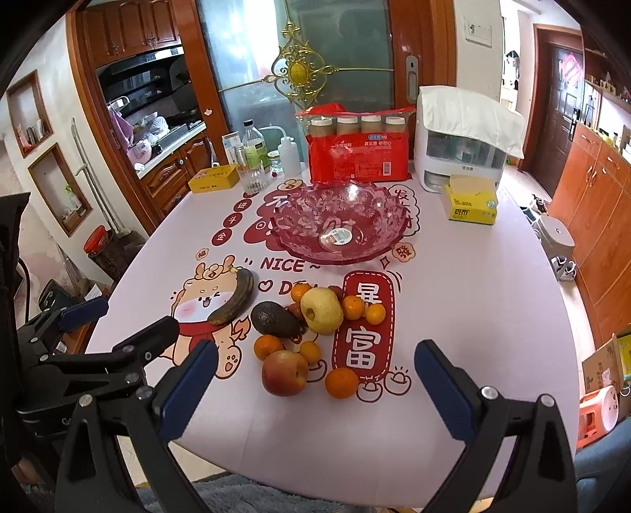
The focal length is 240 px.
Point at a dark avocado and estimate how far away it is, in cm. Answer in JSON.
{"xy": [270, 319], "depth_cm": 36.2}
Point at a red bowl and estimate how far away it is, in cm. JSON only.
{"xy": [338, 223], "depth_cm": 55.0}
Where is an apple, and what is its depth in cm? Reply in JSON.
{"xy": [286, 369], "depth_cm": 29.7}
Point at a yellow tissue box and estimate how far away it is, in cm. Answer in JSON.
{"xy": [469, 198], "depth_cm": 48.0}
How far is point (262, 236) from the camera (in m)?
0.56
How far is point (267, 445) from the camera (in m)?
0.28
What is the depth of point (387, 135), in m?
0.54
